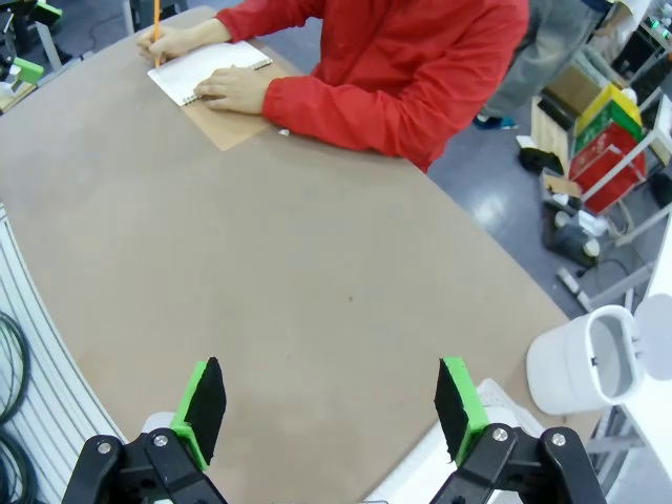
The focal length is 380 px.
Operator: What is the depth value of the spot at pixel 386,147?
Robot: Looking through the camera, the spot at pixel 386,147 is about 600 mm away.
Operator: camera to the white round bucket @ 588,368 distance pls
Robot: The white round bucket @ 588,368 sits 380 mm from the camera.
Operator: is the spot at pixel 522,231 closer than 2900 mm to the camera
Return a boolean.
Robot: true
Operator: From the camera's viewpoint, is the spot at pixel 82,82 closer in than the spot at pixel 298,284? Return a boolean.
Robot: false
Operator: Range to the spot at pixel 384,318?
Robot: The distance from the camera to the spot at pixel 384,318 is 506 mm.
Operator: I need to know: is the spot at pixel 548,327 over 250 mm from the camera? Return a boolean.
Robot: true
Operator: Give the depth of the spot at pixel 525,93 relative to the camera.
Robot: From where the picture was taken, the spot at pixel 525,93 is about 1708 mm away.
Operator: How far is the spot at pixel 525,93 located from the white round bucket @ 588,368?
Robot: distance from the spot at pixel 525,93 to the white round bucket @ 588,368 is roughly 1809 mm
